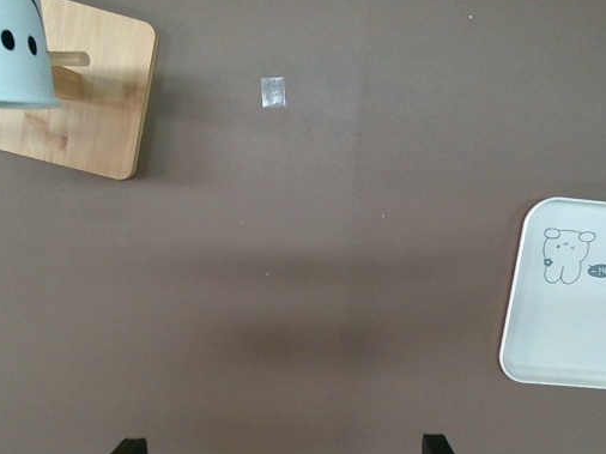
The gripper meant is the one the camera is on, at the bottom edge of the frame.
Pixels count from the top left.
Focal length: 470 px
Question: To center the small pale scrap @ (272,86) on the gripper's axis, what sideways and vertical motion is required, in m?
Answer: left: 0.037 m / up: 0.225 m

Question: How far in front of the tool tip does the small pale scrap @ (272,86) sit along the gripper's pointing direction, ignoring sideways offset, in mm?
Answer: 338 mm

